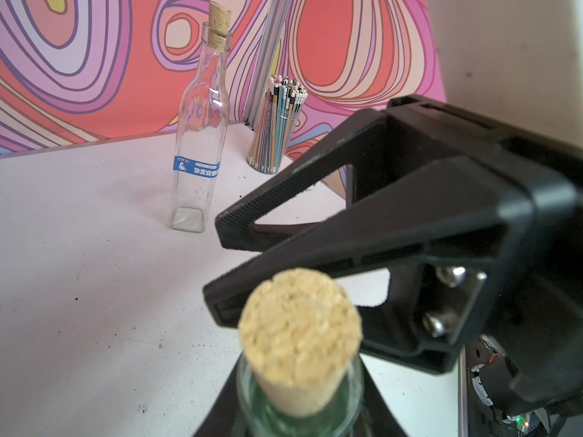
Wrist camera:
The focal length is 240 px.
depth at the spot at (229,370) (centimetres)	27.4
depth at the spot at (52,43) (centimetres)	35.9
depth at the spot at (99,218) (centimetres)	34.6
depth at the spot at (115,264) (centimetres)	30.9
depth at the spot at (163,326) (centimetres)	28.1
